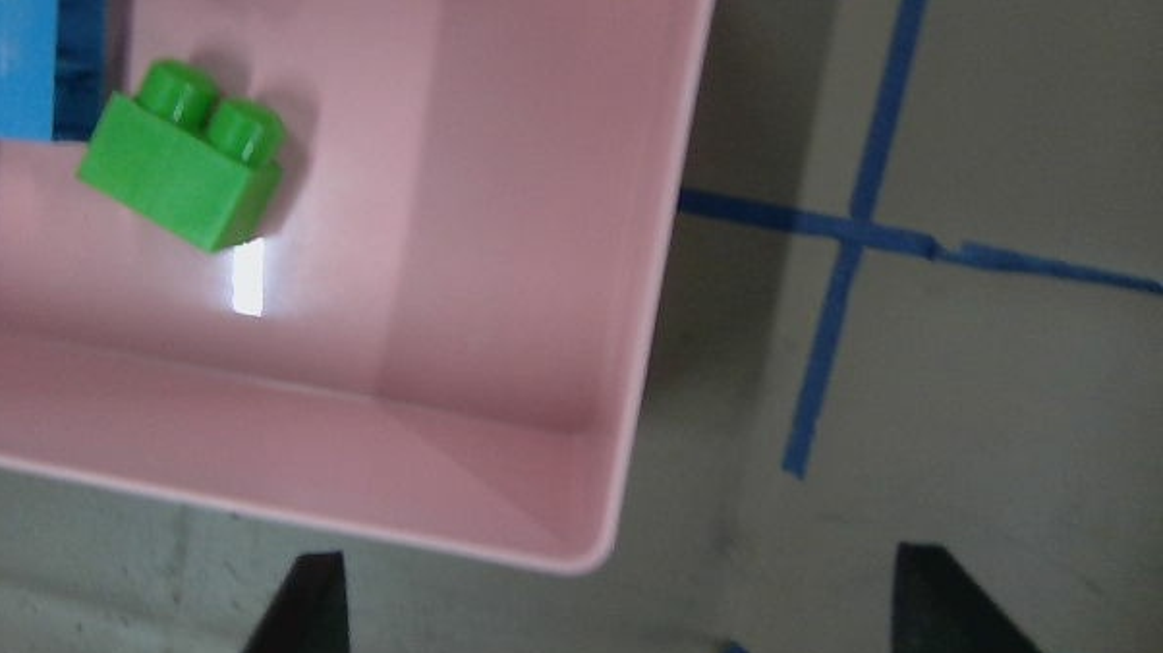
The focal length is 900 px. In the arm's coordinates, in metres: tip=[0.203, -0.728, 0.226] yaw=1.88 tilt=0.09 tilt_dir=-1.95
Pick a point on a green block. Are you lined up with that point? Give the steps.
Green block: at (182, 159)
Going straight down, the gripper lands at: (616, 413)
Offset right in the image: about -0.163 m
Offset up in the image: about 0.086 m
Image right, in the arm's axes = (cos(yaw), sin(yaw)) = (cos(1.88), sin(1.88)) = (-0.304, 0.953)
Image up, in the arm's axes = (-sin(yaw), cos(yaw)) = (-0.953, -0.304)
Move = offset right * image right + offset up * image up = -0.163 * (-0.304, 0.953) + 0.086 * (-0.953, -0.304) = (-0.032, -0.181) m
Target = tip + move = (0.203, -0.728) + (-0.032, -0.181) = (0.171, -0.909) m
Length of the move = sqrt((-0.032)^2 + (-0.181)^2) = 0.184 m
Lined up (within 0.02 m)? 0.184 >= 0.02, so no
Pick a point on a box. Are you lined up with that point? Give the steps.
Box: at (474, 33)
Going straight down, the gripper lands at: (616, 413)
Offset right in the image: about -0.055 m
Offset up in the image: about 0.134 m
Image right, in the arm's axes = (cos(yaw), sin(yaw)) = (cos(1.88), sin(1.88)) = (-0.304, 0.953)
Image up, in the arm's axes = (-sin(yaw), cos(yaw)) = (-0.953, -0.304)
Move = offset right * image right + offset up * image up = -0.055 * (-0.304, 0.953) + 0.134 * (-0.953, -0.304) = (-0.111, -0.093) m
Target = tip + move = (0.203, -0.728) + (-0.111, -0.093) = (0.092, -0.821) m
Length of the move = sqrt((-0.111)^2 + (-0.093)^2) = 0.145 m
Lined up (within 0.02 m)? 0.145 >= 0.02, so no
